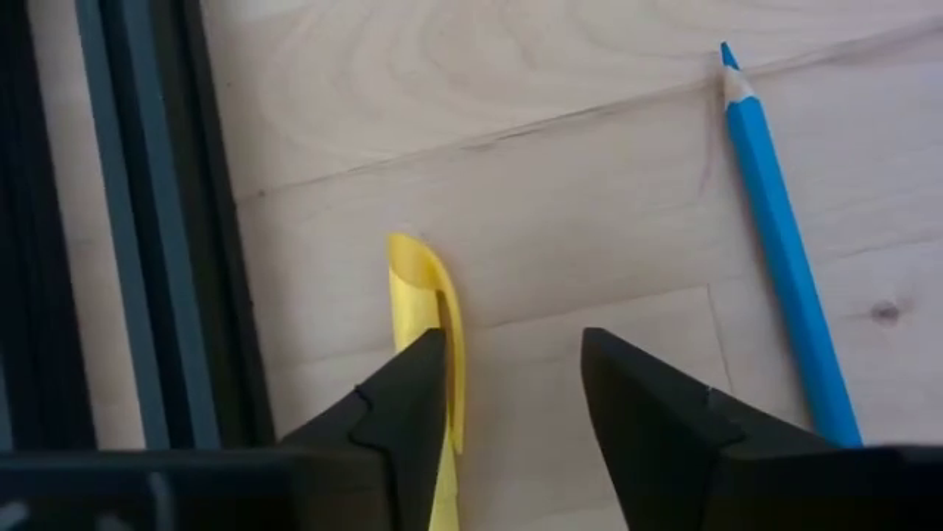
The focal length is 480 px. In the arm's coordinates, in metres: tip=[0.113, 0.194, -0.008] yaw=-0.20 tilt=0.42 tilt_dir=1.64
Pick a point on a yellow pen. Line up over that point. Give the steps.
Yellow pen: pixel (423, 300)
Spot straight below the gripper: (519, 351)
Error right in the picture ≈ -0.023 m
Error up in the picture ≈ 0.013 m
Picture right, in the arm's axes = (cos(yaw), sin(yaw)) = (cos(-0.20), sin(-0.20)) = (0.980, -0.199)
Picture up, in the arm's axes = (-sin(yaw), cos(yaw)) = (0.199, 0.980)
Move = error right × picture right + error up × picture up = -0.023 × (0.980, -0.199) + 0.013 × (0.199, 0.980) = (-0.020, 0.017) m
Goal = tip + move = (0.113, 0.194) + (-0.020, 0.017) = (0.093, 0.211) m
Length of the move = √((-0.020)² + 0.017²) = 0.026 m
Lined up already (within 0.02 m)? 0.026 ≥ 0.02, so no
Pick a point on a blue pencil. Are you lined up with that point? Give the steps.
Blue pencil: pixel (787, 264)
Spot straight below the gripper: (519, 351)
Error right in the picture ≈ 0.057 m
Error up in the picture ≈ 0.020 m
Picture right, in the arm's axes = (cos(yaw), sin(yaw)) = (cos(-0.20), sin(-0.20)) = (0.980, -0.199)
Picture up, in the arm's axes = (-sin(yaw), cos(yaw)) = (0.199, 0.980)
Move = error right × picture right + error up × picture up = 0.057 × (0.980, -0.199) + 0.020 × (0.199, 0.980) = (0.060, 0.008) m
Goal = tip + move = (0.113, 0.194) + (0.060, 0.008) = (0.173, 0.202) m
Length of the move = √(0.060² + 0.008²) = 0.061 m
Lined up (within 0.02 m)? 0.061 ≥ 0.02, so no
